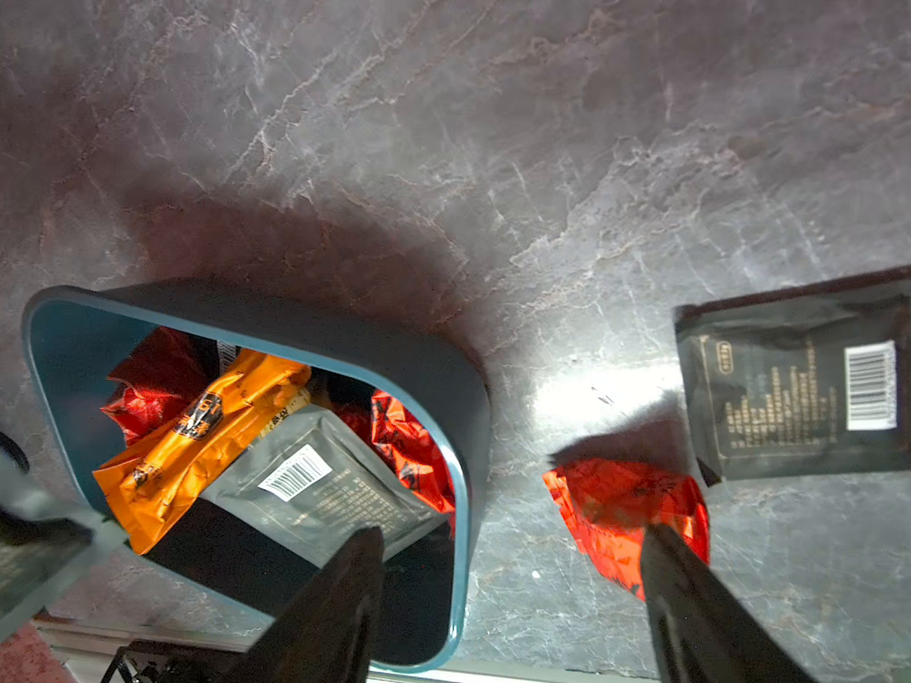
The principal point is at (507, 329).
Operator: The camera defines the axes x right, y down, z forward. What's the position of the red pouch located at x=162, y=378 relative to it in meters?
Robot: (-0.201, 0.030, 0.237)
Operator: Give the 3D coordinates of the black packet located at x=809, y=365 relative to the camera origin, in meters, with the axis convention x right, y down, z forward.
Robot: (0.123, 0.016, 0.164)
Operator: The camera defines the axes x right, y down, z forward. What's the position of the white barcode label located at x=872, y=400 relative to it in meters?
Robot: (0.147, 0.029, 0.162)
